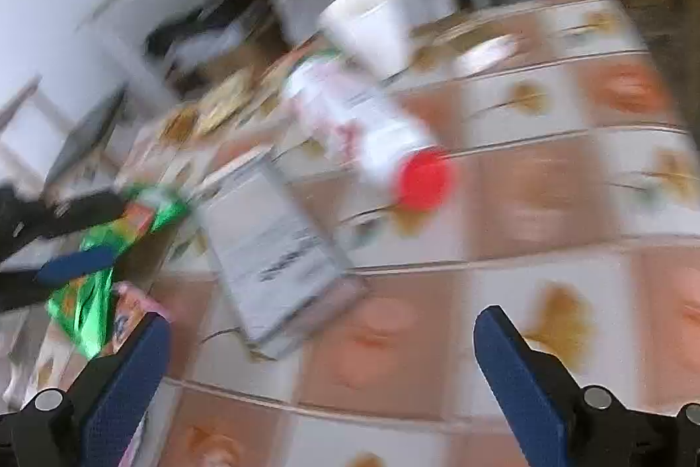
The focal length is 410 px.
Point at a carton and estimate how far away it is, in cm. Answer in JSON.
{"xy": [278, 260], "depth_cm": 27.2}
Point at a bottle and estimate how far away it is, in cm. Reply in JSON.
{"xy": [371, 134], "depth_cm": 26.9}
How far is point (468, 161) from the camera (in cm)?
28.3
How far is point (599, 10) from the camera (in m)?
0.307
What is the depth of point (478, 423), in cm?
17.1
